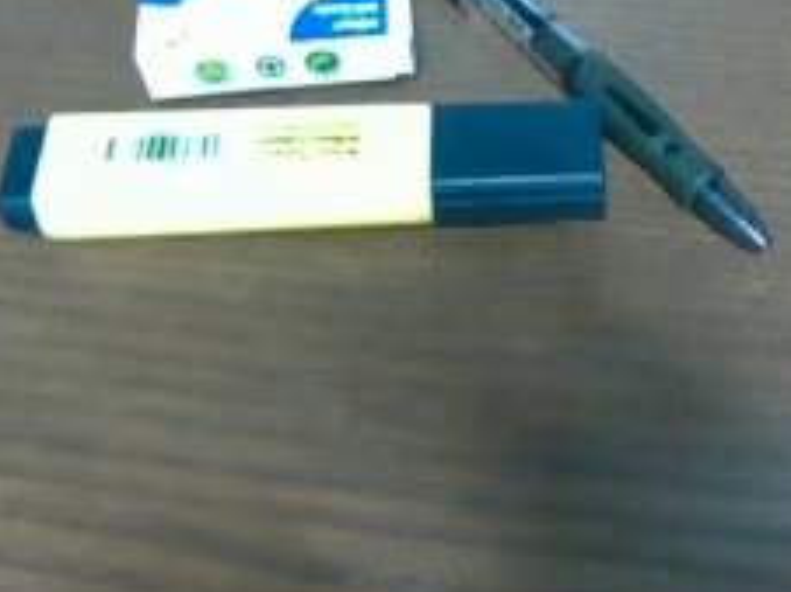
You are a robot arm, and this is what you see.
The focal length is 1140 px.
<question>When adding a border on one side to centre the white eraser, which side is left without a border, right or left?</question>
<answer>right</answer>
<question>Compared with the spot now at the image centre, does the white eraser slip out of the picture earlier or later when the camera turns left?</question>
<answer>later</answer>
